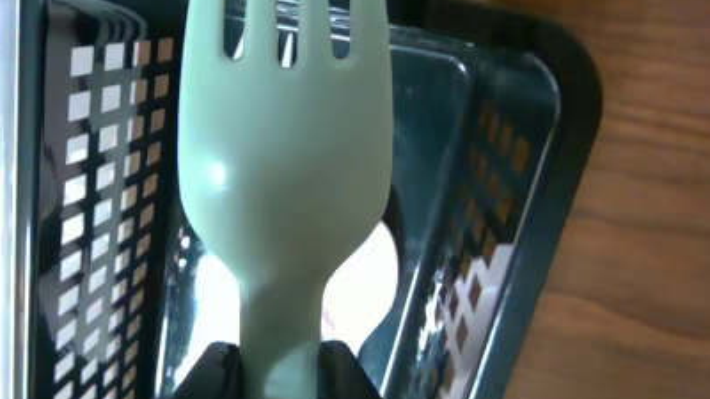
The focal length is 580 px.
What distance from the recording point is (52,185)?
0.141 meters

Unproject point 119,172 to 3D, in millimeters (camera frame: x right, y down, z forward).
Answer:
(-75, -8, 175)

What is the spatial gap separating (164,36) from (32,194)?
72mm

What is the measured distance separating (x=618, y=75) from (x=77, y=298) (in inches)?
7.30

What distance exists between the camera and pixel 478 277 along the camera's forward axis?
0.152 meters

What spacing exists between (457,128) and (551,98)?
87 millimetres

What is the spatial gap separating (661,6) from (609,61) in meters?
0.021

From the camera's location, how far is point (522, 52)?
11.2cm

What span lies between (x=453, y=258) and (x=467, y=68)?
2.48 inches

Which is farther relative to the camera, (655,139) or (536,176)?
(655,139)

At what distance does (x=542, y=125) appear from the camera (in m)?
0.122

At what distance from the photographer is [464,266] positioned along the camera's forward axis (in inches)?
6.69

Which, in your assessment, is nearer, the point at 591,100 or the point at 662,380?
the point at 591,100

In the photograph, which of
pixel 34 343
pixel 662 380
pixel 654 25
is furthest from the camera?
pixel 662 380

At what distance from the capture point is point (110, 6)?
143mm

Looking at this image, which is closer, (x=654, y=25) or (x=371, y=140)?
(x=371, y=140)

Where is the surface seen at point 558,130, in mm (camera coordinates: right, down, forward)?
(38, -13, 116)

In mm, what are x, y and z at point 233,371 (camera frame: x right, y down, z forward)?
(-19, 27, 89)

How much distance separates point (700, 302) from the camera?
0.218m

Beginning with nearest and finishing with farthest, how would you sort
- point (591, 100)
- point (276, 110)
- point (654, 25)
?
point (276, 110) → point (591, 100) → point (654, 25)

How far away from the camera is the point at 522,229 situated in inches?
4.85

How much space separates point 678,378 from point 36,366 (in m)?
0.220

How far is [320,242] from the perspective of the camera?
0.095 meters
